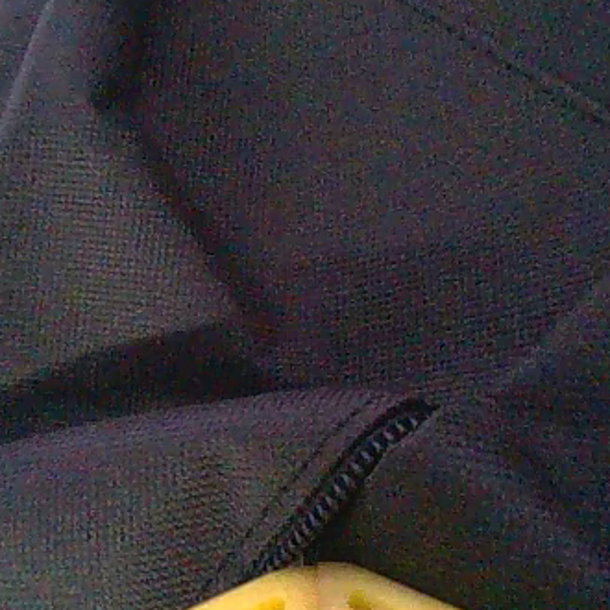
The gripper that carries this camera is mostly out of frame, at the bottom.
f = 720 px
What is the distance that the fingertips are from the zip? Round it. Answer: Approximately 2 centimetres
